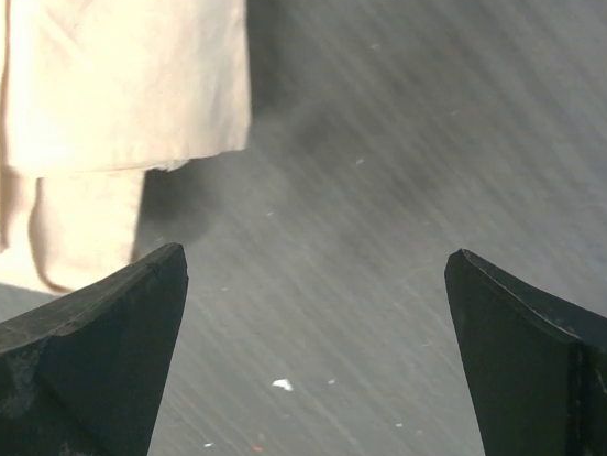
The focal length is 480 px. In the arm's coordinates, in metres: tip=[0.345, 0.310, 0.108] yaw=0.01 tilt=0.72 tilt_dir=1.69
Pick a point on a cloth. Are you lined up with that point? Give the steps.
Cloth: at (56, 68)
Spot straight below the gripper: (333, 211)
Offset right in the picture ≈ -0.087 m
Offset up in the picture ≈ 0.061 m
Picture right, in the arm's axes = (cos(yaw), sin(yaw)) = (cos(0.01), sin(0.01)) = (1.000, 0.010)
Picture up, in the arm's axes = (-sin(yaw), cos(yaw)) = (-0.010, 1.000)
Move = offset right * picture right + offset up * picture up = -0.087 * (1.000, 0.010) + 0.061 * (-0.010, 1.000) = (-0.088, 0.060) m
New position = tip + move = (0.345, 0.310) + (-0.088, 0.060) = (0.257, 0.370) m
Length of the move = sqrt((-0.088)^2 + 0.060^2) = 0.107 m
Lined up (within 0.02 m)? 0.107 >= 0.02, so no
